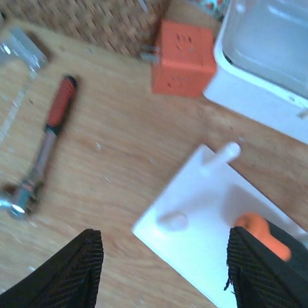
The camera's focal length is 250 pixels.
(1) Determine if the end effector, advanced 0.19 meters along its pointing direction, would still be short of the white base plate @ column 211, row 218. (yes/no)
Solution: no
(2) From the hand camera, give the red-orange block @ column 182, row 57's vertical offset from the gripper centerline. Tell me briefly.
Solution: 0.043 meters up in the tool frame.
(3) how much further does the gripper need to advance to be level with the red-orange block @ column 182, row 57
Answer in a sentence.
Solution: That'd be 0.203 meters.
(4) Which way is the red-orange block @ column 182, row 57 from the gripper, left or right? Tell me briefly.
Solution: Right, that's it.
